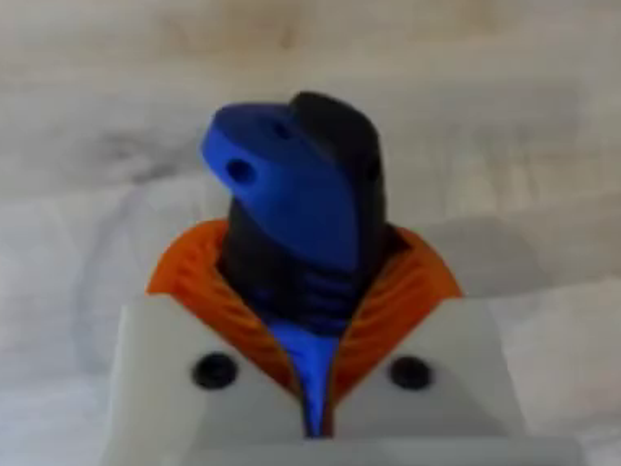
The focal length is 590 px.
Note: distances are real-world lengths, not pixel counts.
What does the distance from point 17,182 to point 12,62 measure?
0.213ft

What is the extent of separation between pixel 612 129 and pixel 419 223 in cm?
13.3

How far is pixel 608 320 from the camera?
1.184 feet

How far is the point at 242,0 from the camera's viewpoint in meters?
0.33

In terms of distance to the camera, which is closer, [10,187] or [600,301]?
[10,187]

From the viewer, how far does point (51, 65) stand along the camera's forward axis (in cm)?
32.1

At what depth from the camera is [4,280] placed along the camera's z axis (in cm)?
32.0

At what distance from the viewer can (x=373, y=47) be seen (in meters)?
0.34

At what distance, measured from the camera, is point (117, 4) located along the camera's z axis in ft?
1.06

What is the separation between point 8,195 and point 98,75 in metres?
0.08

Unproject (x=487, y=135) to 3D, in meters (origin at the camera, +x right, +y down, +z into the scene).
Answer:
(0.104, -0.058, 0.351)

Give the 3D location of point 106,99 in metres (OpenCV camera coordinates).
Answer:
(-0.112, -0.073, 0.325)

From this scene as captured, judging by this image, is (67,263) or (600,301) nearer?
(67,263)

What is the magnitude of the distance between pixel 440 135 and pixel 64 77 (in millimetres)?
214

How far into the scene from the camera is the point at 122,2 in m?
0.32

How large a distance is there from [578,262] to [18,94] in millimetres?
335

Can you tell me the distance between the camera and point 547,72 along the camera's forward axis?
0.35 meters

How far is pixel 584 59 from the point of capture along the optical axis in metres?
0.36

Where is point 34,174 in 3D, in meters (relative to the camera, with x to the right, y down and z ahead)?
(-0.150, -0.032, 0.321)

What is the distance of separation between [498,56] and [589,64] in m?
0.06
